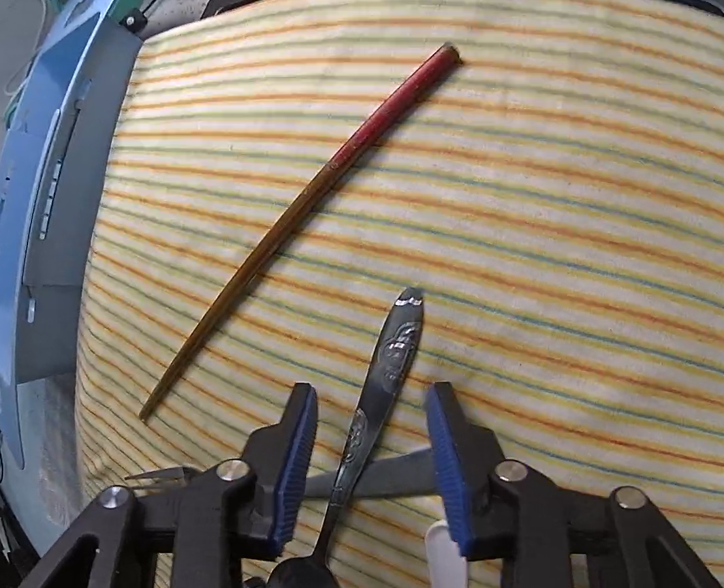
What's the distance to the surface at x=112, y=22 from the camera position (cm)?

~17.6 cm

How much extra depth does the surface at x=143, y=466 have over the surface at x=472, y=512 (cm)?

~11.2 cm

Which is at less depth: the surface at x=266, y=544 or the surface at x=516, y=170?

the surface at x=266, y=544

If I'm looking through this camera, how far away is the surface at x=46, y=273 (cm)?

~19.5 cm

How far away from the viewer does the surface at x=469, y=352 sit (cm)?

~11.7 cm

